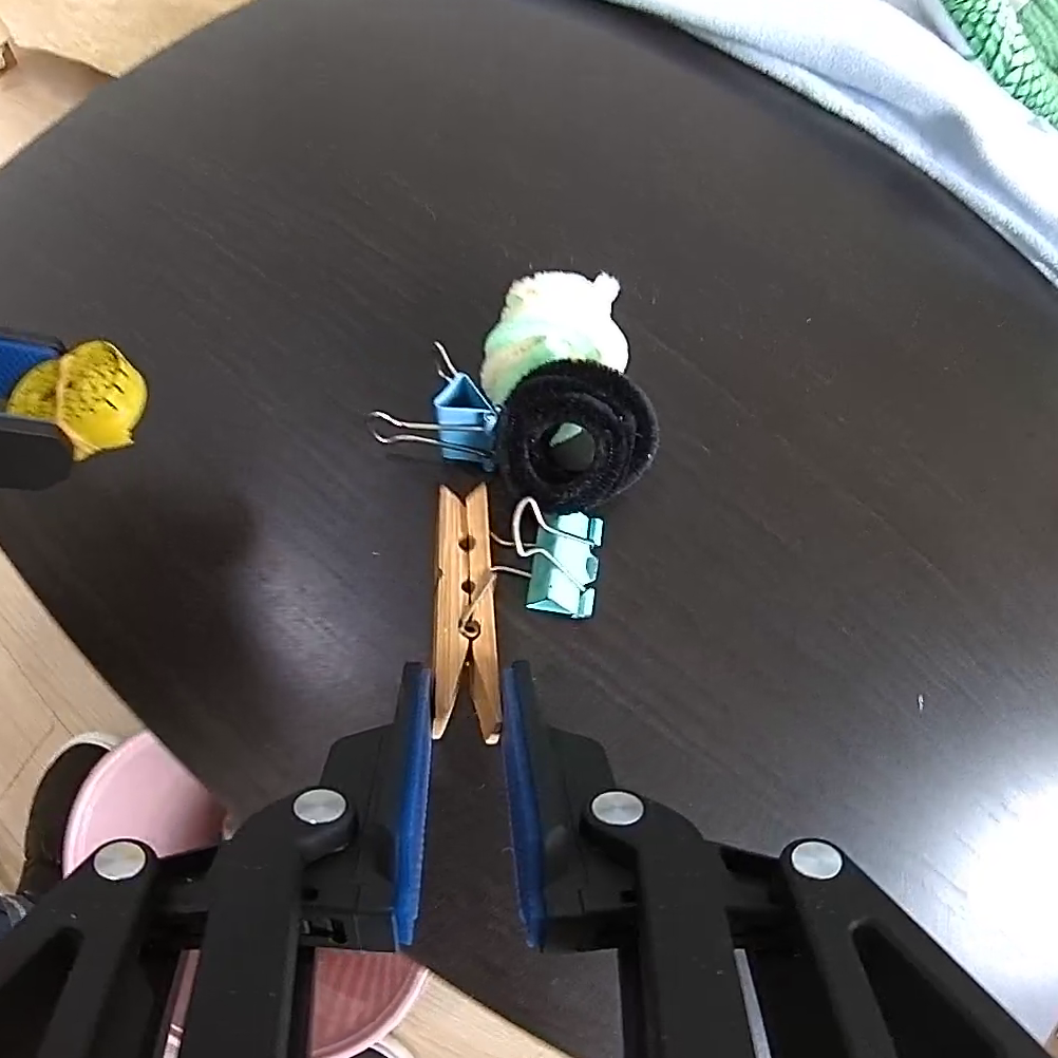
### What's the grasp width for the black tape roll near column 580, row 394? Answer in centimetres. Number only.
3.8

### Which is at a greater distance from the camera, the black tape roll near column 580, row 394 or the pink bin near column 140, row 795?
pink bin

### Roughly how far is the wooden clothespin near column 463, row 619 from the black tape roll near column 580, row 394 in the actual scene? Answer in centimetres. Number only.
5.6

